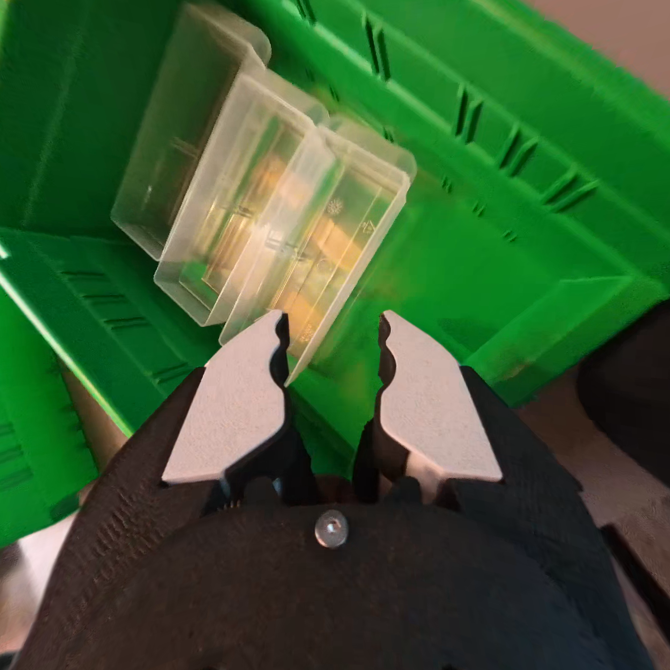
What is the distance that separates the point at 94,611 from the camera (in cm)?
4.2

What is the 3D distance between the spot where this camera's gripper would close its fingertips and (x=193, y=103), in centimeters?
19.0

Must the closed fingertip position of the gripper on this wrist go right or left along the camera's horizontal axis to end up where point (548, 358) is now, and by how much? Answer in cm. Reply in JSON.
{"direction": "right", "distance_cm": 9.4}

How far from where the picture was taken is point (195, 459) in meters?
0.07

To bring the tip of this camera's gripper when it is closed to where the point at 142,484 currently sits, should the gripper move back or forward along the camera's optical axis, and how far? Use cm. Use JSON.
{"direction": "back", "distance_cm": 8.4}

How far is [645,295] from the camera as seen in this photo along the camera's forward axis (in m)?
0.11

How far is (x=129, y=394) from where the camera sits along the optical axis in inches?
6.14

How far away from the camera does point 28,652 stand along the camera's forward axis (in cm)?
4.0

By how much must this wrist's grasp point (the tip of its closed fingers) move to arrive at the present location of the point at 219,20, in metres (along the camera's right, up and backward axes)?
(-0.065, 0.168, -0.016)

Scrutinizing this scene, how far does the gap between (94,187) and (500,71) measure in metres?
0.25

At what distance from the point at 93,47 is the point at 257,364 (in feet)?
0.67

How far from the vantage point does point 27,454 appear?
26.9 cm

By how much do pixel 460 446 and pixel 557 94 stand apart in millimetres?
96

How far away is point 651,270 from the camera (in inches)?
3.96

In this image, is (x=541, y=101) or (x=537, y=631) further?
(x=541, y=101)

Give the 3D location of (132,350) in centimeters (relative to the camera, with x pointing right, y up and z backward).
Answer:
(-12.6, -0.9, -17.5)

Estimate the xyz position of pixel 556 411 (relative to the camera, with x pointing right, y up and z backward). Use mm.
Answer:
(132, -46, -168)

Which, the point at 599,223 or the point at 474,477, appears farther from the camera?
the point at 599,223

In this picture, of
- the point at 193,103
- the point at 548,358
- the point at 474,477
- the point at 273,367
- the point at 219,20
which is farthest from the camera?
the point at 193,103

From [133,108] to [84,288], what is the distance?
120mm

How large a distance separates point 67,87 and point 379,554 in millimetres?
256

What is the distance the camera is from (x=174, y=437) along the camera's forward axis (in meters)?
0.07

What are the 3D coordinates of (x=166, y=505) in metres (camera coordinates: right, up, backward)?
(-0.034, -0.034, -0.056)

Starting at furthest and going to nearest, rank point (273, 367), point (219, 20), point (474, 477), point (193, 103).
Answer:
point (193, 103), point (219, 20), point (273, 367), point (474, 477)

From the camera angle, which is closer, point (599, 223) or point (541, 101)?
point (541, 101)

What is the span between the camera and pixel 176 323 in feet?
0.69

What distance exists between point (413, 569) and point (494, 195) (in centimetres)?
15.3
